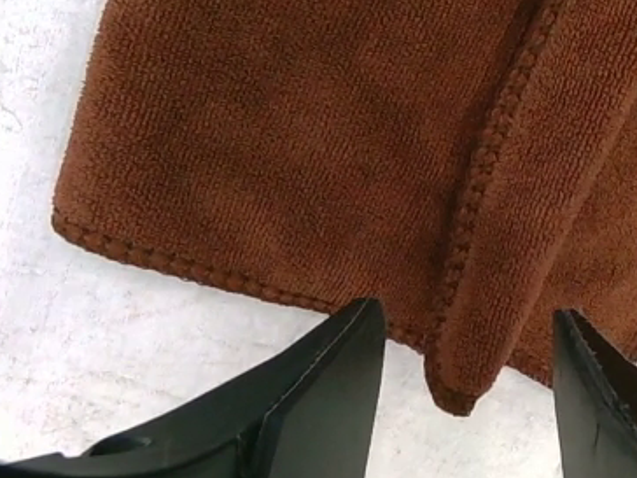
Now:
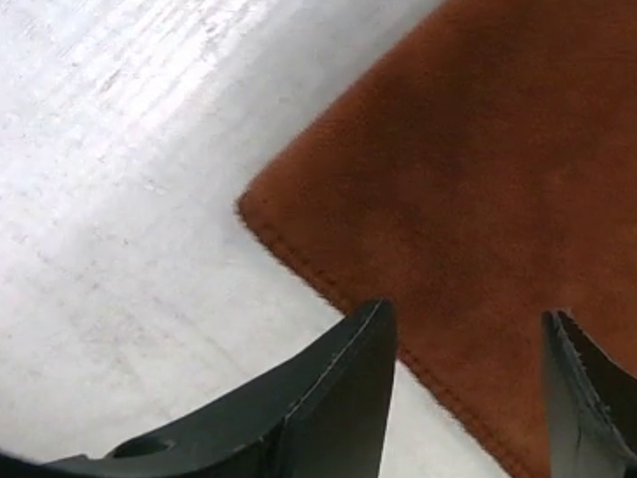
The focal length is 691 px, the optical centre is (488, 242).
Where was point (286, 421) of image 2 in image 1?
on the gripper
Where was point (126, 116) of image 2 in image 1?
out of view
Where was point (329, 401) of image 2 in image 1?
on the gripper
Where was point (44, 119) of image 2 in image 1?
out of view
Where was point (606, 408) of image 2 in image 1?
on the gripper
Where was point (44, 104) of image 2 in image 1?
out of view
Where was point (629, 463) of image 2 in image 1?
on the gripper
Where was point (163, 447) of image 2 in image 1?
on the gripper
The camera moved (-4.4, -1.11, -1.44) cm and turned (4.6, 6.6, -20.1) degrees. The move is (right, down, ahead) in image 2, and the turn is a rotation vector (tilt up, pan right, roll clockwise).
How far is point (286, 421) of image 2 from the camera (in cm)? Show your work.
Same point in image 1: it moves with the camera, so can't triangulate
Depth ~ 8.4 cm
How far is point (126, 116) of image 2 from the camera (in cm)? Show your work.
Same point in image 1: out of view, so can't triangulate
Depth ~ 15.7 cm
